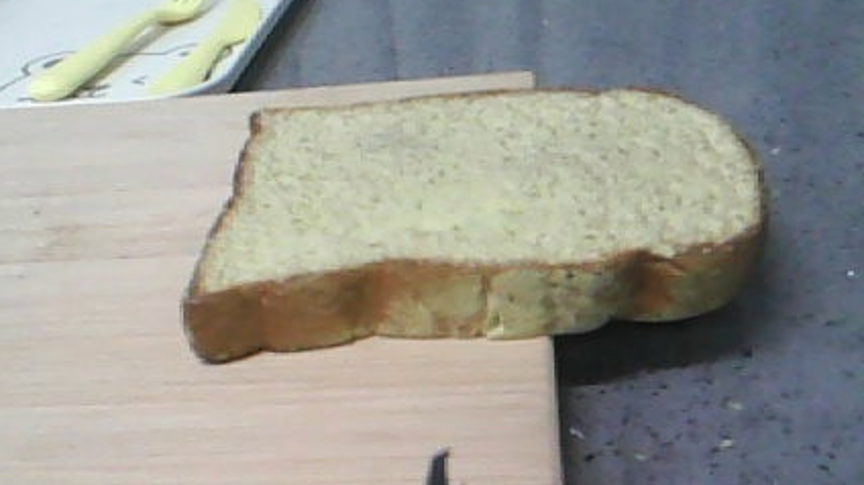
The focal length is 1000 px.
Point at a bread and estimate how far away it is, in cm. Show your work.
Pixel: (477, 210)
Endpoints: (208, 238), (762, 195)
Span in pixels = sqrt((762 - 208)**2 + (238 - 195)**2) = 556 px
Real span ~ 13.9 cm
Depth = focal length * real span / span in pixels = 1000 * 13.9 / 556 = 25.0 cm
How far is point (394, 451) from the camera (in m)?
0.203
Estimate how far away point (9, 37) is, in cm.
55.0
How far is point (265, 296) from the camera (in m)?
0.233
